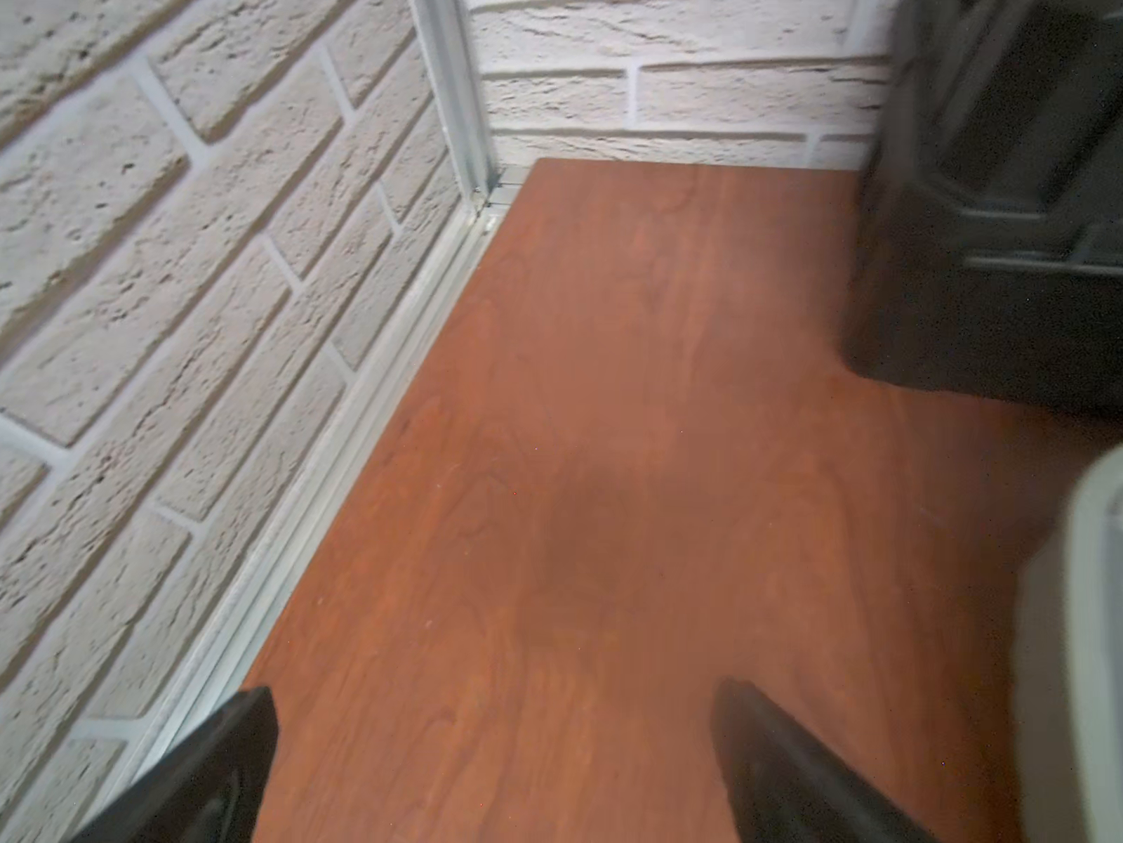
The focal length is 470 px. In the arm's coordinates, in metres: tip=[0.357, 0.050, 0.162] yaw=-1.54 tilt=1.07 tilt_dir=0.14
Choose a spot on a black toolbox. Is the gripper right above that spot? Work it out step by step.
Black toolbox: at (1015, 288)
Spot straight below the gripper: (563, 741)
Gap right in the picture: about 0.201 m
Gap up in the picture: about 0.140 m
Picture right, in the arm's axes = (cos(yaw), sin(yaw)) = (cos(-1.54), sin(-1.54)) = (0.031, -1.000)
Picture up, in the arm's axes = (-sin(yaw), cos(yaw)) = (1.000, 0.031)
Move = gap right * picture right + gap up * picture up = 0.201 * (0.031, -1.000) + 0.140 * (1.000, 0.031) = (0.146, -0.197) m
Target = tip + move = (0.357, 0.050) + (0.146, -0.197) = (0.503, -0.147) m
Distance to move = sqrt(0.146^2 + (-0.197)^2) = 0.245 m
Lined up (within 0.02 m)? 0.245 >= 0.02, so no
